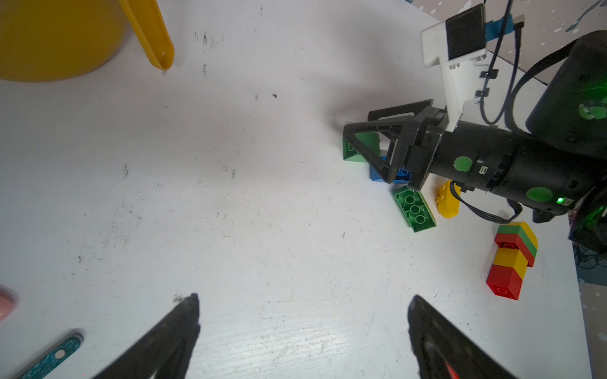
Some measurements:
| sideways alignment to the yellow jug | Left by 17.6 cm |
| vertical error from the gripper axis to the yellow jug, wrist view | Up by 10.8 cm |
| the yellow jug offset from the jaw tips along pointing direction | 12.2 cm |
